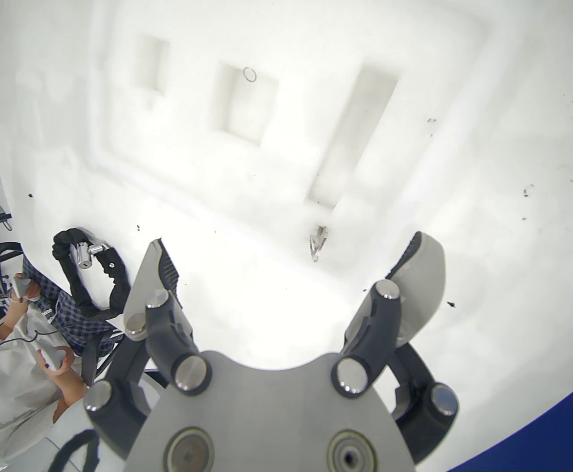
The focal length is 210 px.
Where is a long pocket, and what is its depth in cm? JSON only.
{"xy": [354, 133], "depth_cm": 14.0}
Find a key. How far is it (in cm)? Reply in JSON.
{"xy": [318, 241], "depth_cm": 17.2}
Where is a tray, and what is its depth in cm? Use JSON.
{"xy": [179, 178], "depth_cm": 19.7}
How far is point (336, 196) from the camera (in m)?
0.157
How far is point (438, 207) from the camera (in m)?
0.163
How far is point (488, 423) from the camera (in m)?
0.209
